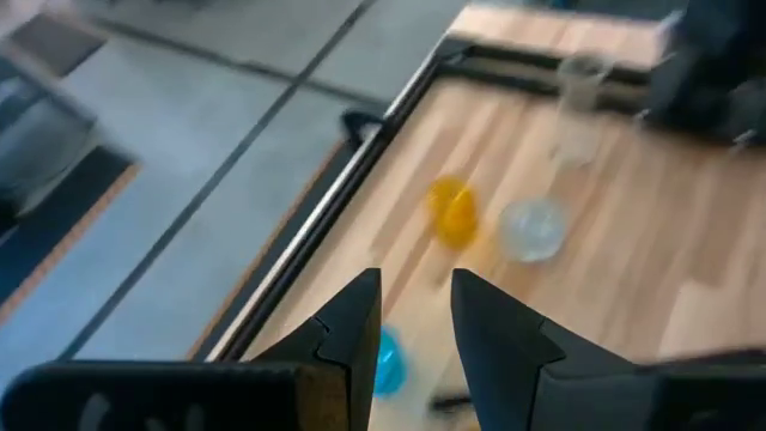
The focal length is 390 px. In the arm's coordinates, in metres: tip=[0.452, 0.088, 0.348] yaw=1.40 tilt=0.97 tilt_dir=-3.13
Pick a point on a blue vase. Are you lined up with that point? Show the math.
Blue vase: pixel (391, 370)
Where the gripper would land if it went straight down: (489, 424)
Offset right in the image ≈ -0.080 m
Offset up in the image ≈ 0.041 m
Image right, in the arm's axes = (cos(yaw), sin(yaw)) = (cos(1.40), sin(1.40)) = (0.170, 0.985)
Image up, in the arm's axes = (-sin(yaw), cos(yaw)) = (-0.985, 0.170)
Move = offset right × image right + offset up × image up = -0.080 × (0.170, 0.985) + 0.041 × (-0.985, 0.170) = (-0.054, -0.072) m
New position = tip + move = (0.452, 0.088) + (-0.054, -0.072) = (0.398, 0.016) m
Length of the move = √((-0.054)² + (-0.072)²) = 0.090 m
Lined up (within 0.02 m)? 0.090 ≥ 0.02, so no
